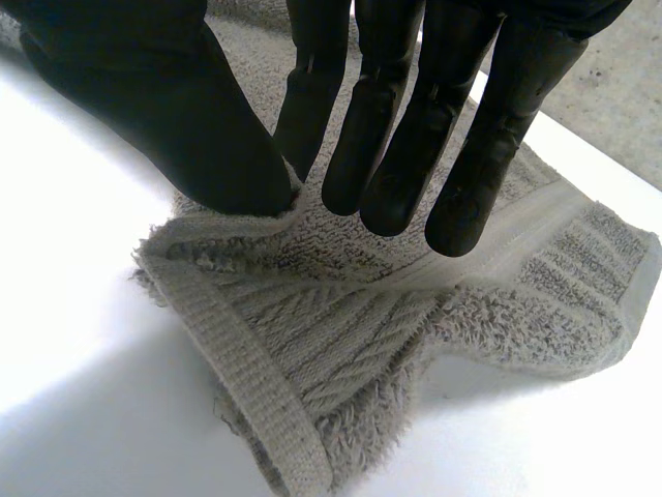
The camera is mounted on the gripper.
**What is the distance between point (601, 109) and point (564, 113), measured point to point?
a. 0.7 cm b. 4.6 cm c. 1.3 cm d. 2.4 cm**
b

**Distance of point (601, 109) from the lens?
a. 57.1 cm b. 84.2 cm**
a

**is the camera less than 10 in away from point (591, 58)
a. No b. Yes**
a

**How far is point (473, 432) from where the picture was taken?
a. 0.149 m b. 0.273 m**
a

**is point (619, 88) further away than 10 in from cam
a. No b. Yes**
b

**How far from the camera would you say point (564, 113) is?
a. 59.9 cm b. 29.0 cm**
a

